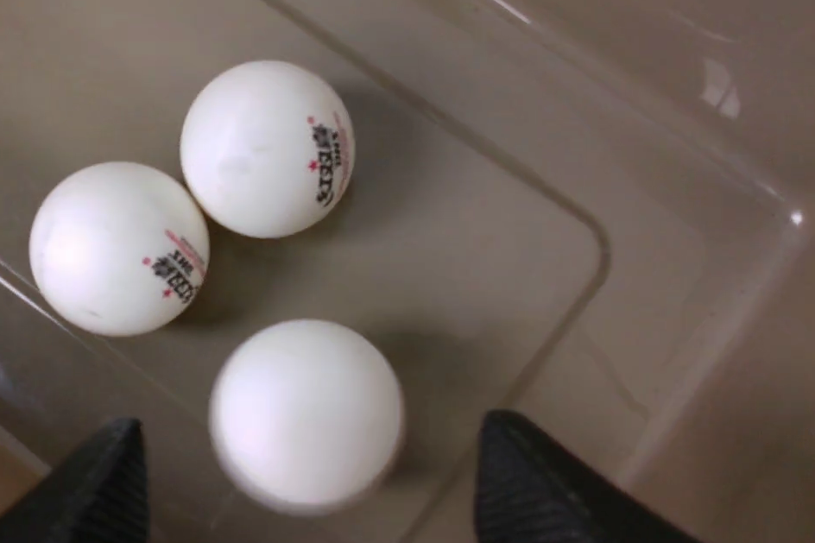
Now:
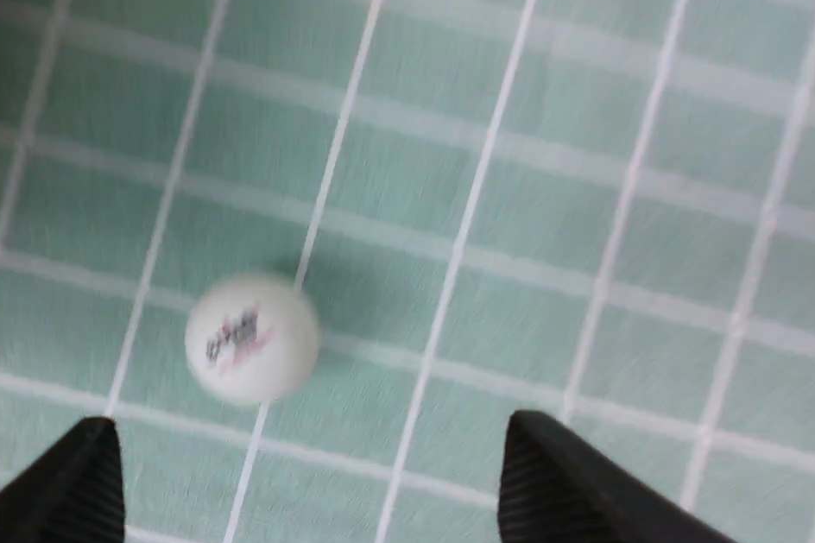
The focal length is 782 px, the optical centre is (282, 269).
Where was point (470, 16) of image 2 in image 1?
out of view
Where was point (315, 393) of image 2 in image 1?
out of view
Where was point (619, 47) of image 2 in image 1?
out of view
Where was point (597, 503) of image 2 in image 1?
on the gripper
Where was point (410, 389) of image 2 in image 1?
out of view
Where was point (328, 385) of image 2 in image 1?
out of view
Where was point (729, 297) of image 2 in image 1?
out of view
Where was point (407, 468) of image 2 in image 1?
out of view
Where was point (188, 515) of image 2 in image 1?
out of view
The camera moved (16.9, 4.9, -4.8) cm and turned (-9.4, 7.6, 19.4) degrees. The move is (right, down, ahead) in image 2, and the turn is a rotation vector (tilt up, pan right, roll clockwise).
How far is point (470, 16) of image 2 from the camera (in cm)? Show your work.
Match in image 1: out of view, so can't triangulate
Depth by eye: about 26.1 cm
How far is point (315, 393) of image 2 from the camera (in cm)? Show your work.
Match in image 1: out of view, so can't triangulate
Depth by eye: about 26.0 cm
